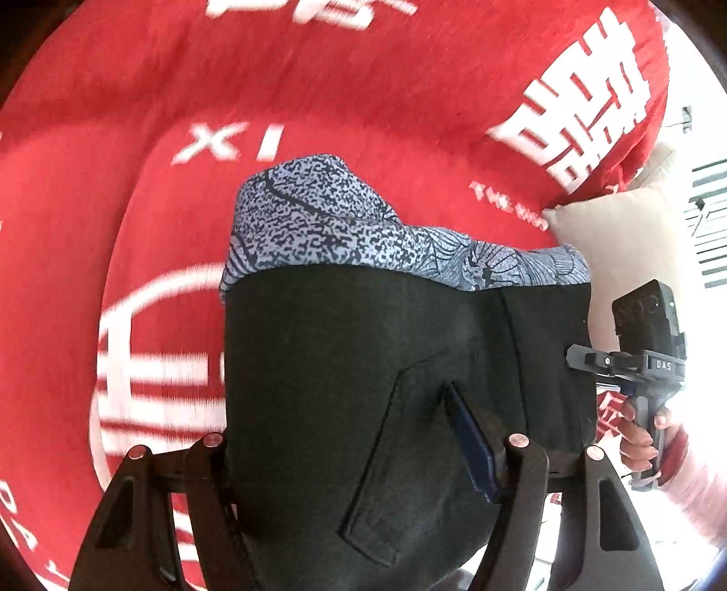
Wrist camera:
Range to pixel (327, 217)?
approx. 99 mm

What's the extra depth of the red blanket located at (364, 91) beyond the black pants located at (364, 387)?
approx. 119 mm

How much distance separates the camera from pixel (583, 328)?
approx. 181 mm

Could you check if pixel (410, 82) is closer to the camera than 400 mm?
yes

